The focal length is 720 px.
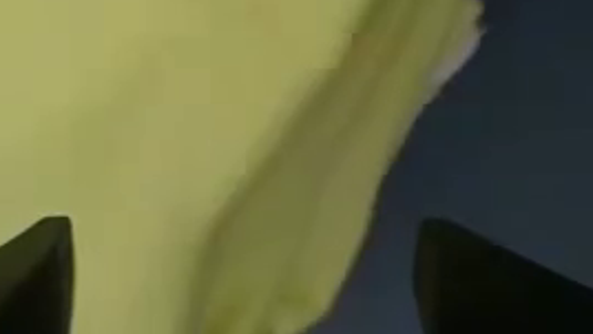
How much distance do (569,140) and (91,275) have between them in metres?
0.16

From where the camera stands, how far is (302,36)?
0.14 m

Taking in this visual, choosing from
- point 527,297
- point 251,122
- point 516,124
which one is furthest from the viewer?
point 516,124

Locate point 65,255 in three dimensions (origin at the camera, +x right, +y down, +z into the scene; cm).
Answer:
(-3.0, 1.2, 9.1)

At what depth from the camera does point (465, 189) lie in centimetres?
24.7

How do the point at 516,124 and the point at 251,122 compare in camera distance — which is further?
the point at 516,124

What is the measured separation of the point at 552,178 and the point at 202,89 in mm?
142

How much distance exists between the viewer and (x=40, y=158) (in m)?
0.15

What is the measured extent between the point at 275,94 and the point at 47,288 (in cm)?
6.7

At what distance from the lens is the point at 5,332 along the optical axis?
70 millimetres

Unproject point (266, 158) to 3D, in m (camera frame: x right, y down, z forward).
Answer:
(-0.006, -0.002, 0.141)

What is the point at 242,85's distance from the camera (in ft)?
0.46

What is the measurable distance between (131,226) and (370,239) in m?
0.12

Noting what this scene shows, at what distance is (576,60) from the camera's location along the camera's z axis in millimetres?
237

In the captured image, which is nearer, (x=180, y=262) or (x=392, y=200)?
(x=180, y=262)

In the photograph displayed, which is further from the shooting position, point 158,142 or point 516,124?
point 516,124

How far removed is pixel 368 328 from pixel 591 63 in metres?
0.11

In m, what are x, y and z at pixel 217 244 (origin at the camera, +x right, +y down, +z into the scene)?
(-0.016, 0.016, 0.146)

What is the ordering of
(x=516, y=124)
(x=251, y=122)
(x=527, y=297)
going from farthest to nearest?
(x=516, y=124)
(x=251, y=122)
(x=527, y=297)

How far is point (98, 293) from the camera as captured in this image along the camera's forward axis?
0.488 ft

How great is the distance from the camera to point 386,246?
10.02 inches

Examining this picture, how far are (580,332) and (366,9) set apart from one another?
79mm

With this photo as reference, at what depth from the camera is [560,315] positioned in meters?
0.08
